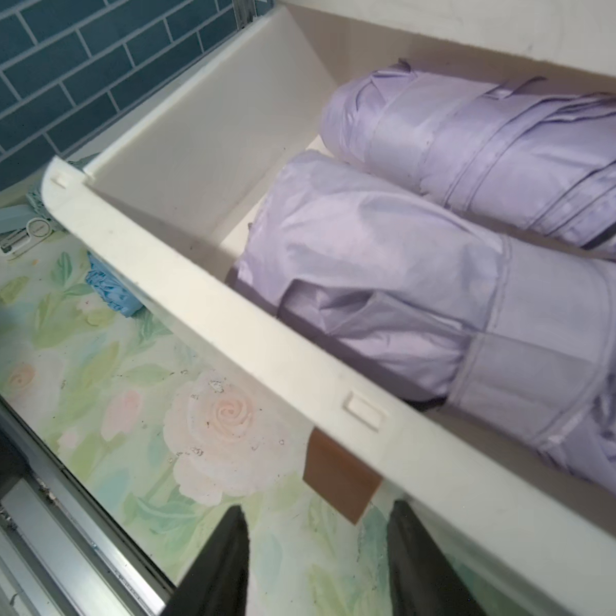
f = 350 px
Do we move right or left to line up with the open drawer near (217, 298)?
left
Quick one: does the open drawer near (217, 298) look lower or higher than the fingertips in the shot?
higher
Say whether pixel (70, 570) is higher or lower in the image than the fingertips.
lower
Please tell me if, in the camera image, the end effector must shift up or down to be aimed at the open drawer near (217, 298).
up
